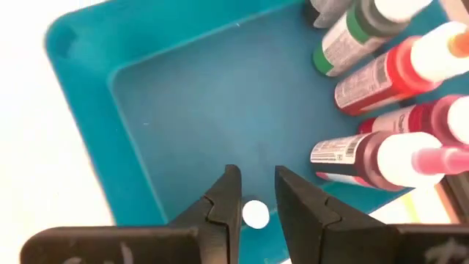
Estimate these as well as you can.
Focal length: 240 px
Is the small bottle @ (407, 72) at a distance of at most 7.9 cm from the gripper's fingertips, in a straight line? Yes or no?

no

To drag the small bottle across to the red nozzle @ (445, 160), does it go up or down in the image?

down

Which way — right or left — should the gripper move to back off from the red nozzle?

left

